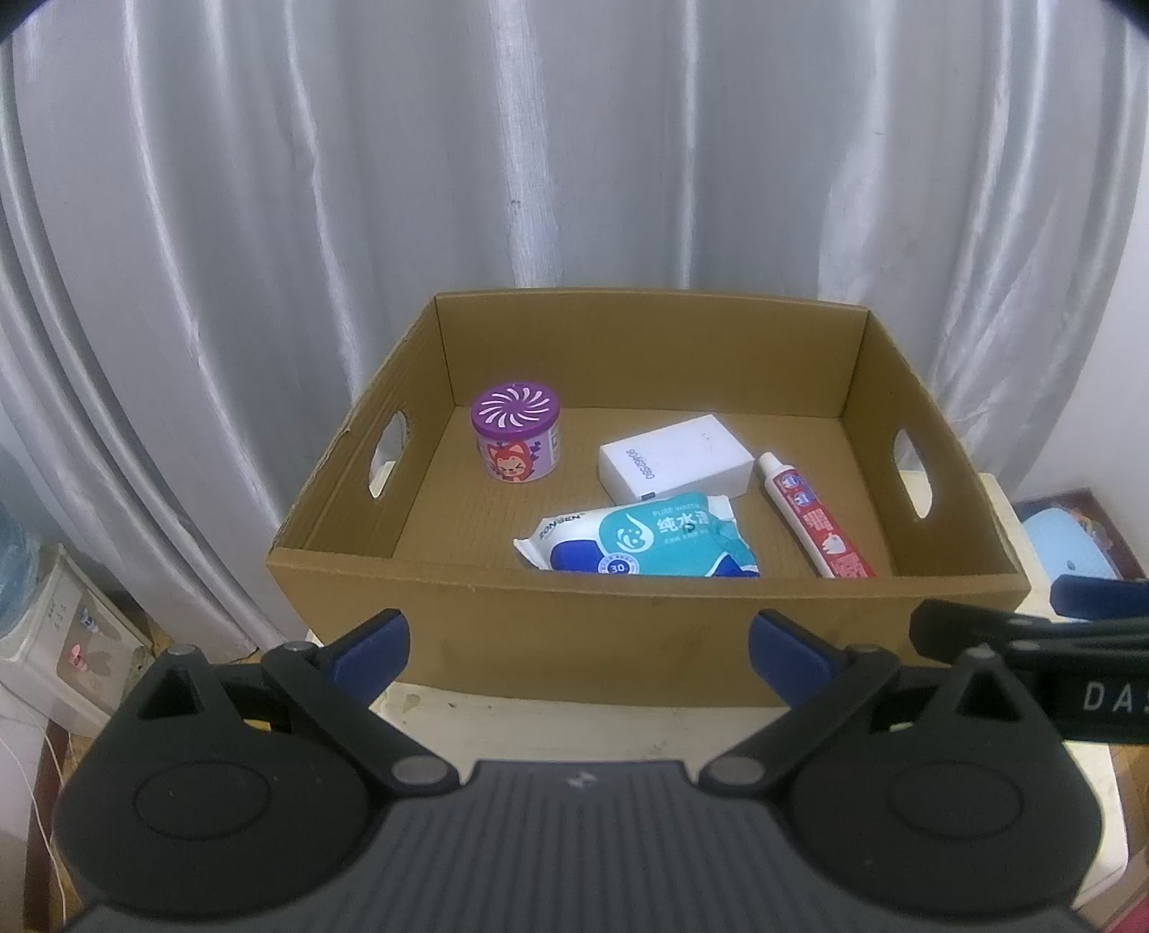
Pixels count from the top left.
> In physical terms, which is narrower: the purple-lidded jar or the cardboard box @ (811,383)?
The purple-lidded jar
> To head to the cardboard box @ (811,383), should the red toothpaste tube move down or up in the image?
Up
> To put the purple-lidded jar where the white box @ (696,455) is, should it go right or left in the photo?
Right
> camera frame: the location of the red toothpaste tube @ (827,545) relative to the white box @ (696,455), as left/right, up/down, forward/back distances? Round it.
Right: 9 centimetres, down: 6 centimetres and back: 4 centimetres
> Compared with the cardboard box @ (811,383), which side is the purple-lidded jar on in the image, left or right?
Left
